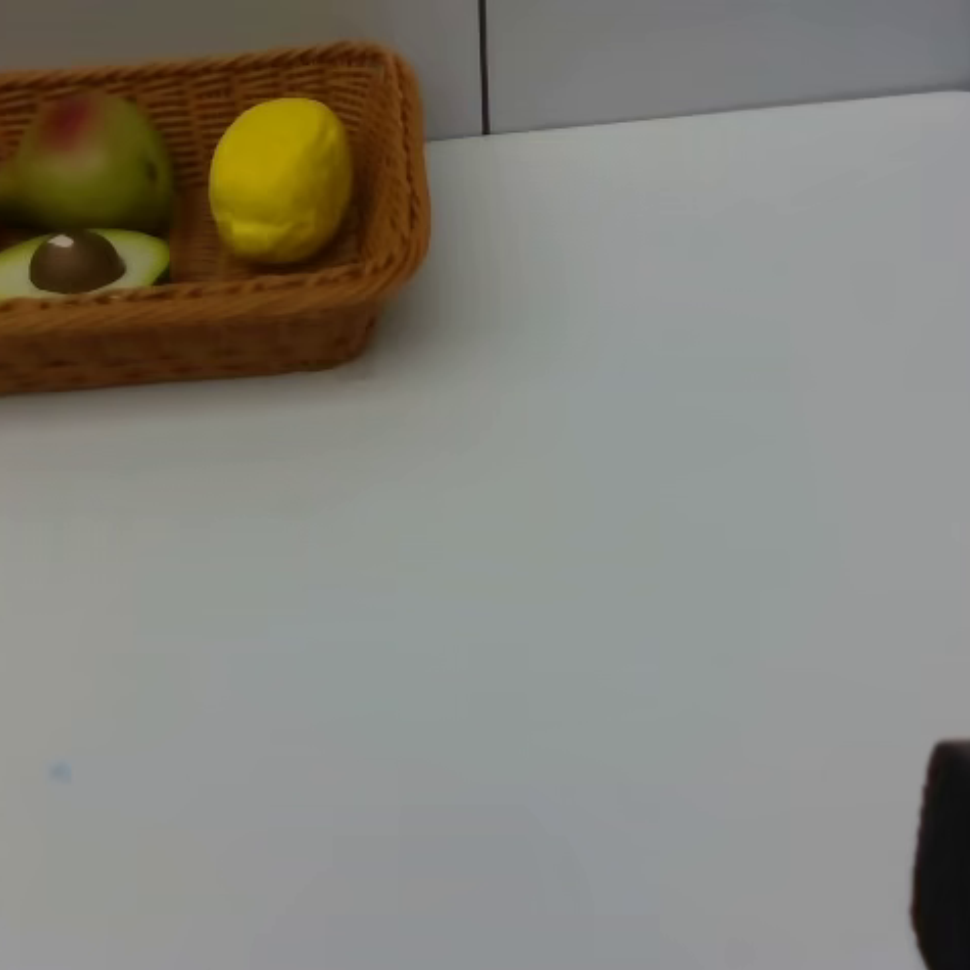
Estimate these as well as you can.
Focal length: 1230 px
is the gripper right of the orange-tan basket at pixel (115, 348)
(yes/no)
Yes
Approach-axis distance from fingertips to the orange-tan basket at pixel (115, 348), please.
41 cm
